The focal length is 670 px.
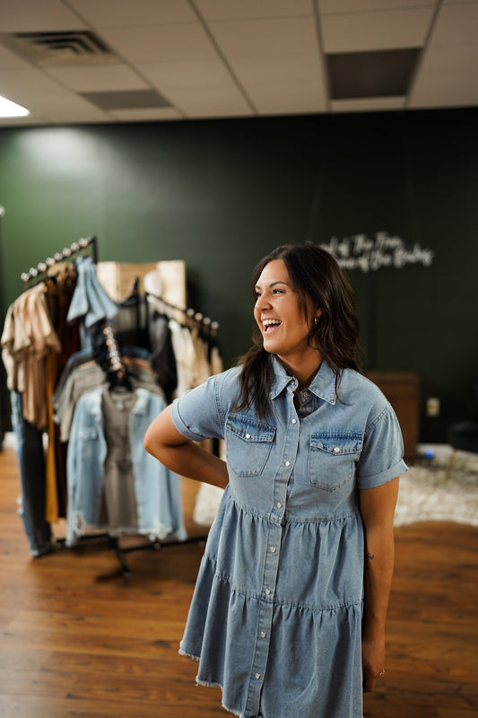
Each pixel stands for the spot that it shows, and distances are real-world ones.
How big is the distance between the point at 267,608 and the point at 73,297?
250cm

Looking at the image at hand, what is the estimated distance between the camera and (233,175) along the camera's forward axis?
6035 mm

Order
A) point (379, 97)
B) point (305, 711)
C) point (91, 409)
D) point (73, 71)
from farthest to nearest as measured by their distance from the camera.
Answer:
point (379, 97) > point (73, 71) > point (91, 409) > point (305, 711)

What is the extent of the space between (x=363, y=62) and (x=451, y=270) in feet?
6.98

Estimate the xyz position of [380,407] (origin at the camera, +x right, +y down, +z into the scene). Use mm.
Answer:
(294, 102, 1389)

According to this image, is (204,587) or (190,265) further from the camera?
(190,265)

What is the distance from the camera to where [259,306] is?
1415mm

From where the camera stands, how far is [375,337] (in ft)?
19.9

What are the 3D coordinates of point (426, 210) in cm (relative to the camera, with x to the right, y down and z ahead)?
(164, -130, 586)

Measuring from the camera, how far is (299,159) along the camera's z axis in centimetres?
593

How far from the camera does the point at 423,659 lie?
2846 mm

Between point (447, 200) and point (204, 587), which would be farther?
point (447, 200)

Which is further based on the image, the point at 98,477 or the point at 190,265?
the point at 190,265

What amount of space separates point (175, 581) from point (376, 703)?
4.30 feet

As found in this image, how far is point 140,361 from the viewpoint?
3.64 meters

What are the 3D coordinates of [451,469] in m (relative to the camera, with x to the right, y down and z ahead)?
(1.72, 0.90, 5.41)

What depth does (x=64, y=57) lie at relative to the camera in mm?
4125

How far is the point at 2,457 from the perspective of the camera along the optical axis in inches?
236

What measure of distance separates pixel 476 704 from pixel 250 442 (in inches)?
72.4

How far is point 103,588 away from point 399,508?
214 centimetres

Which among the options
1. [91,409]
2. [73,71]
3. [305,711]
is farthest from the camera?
[73,71]

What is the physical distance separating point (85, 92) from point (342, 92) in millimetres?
1962

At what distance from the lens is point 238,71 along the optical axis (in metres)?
4.40
